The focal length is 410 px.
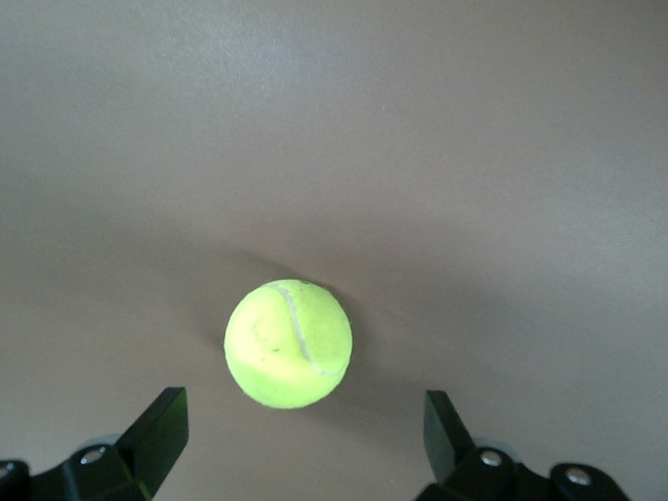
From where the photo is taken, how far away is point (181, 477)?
0.869 ft

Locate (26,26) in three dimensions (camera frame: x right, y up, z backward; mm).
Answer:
(-160, 116, -207)

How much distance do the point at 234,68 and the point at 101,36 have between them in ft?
0.23

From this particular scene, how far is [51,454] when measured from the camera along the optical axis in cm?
26.2

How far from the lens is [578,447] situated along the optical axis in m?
0.26

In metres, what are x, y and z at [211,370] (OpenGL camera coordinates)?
(-0.077, -0.073, -0.248)

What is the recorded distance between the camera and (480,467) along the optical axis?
0.332 ft

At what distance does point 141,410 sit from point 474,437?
0.21 meters

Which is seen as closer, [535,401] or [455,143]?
[455,143]

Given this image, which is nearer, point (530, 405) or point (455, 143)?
point (455, 143)

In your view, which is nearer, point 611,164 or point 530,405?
point 611,164

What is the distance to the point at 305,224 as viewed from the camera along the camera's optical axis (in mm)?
229

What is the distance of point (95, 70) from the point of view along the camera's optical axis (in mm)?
212

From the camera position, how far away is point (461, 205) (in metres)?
0.23

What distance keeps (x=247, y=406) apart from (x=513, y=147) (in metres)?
0.22

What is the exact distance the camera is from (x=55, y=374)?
250 millimetres

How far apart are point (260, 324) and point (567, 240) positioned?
17.6cm

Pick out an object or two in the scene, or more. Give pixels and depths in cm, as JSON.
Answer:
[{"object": "ball", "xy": [288, 341], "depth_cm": 18.1}]
